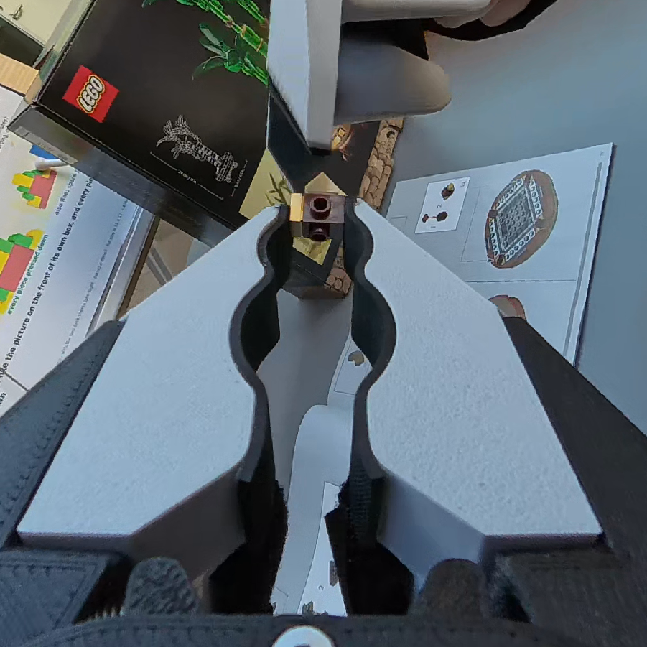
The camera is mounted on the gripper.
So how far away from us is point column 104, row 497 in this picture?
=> About 7.1 centimetres
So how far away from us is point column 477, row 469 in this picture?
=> About 7.4 centimetres
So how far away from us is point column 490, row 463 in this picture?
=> About 7.4 centimetres
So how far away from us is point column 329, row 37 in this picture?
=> About 12.7 centimetres
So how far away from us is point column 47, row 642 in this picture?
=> About 5.5 centimetres
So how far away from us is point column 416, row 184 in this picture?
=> About 46.5 centimetres
